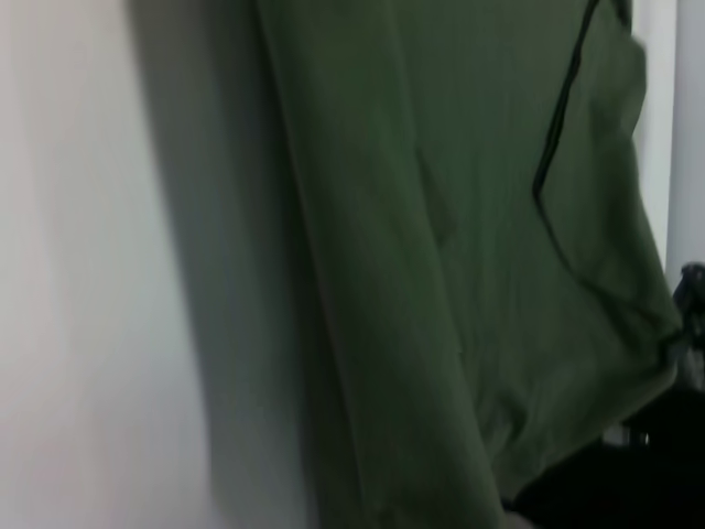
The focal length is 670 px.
Going by depth from the camera, is point (x=673, y=150) the nearer one relative to point (x=88, y=46)? Write 1 for yes and 0 for no.
0

Is the camera closer to point (x=655, y=25) than to point (x=104, y=78)? Write 1 for yes and 0 for no.
0

checking depth order, point (x=98, y=58) or point (x=682, y=85) nearer the camera?
Point (x=98, y=58).

Is point (x=686, y=241) more than 140 centimeters from where the picture was taken? Write 1 for yes and 0 for no.
0

Give an estimate of the distance between point (x=98, y=58) and point (x=655, y=25).
69.0 centimeters.

